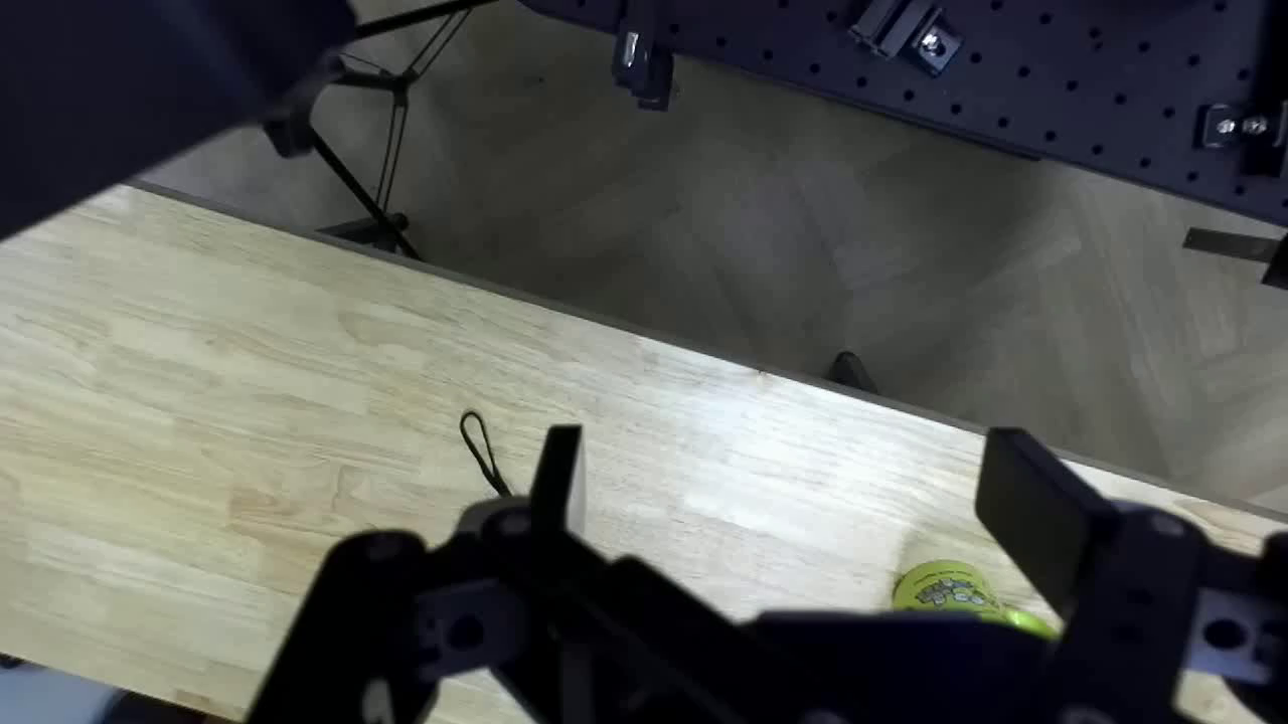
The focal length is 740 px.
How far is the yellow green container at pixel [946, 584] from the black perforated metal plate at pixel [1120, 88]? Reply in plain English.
It's about 14.9 inches.
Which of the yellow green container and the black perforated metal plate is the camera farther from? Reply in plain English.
The yellow green container.
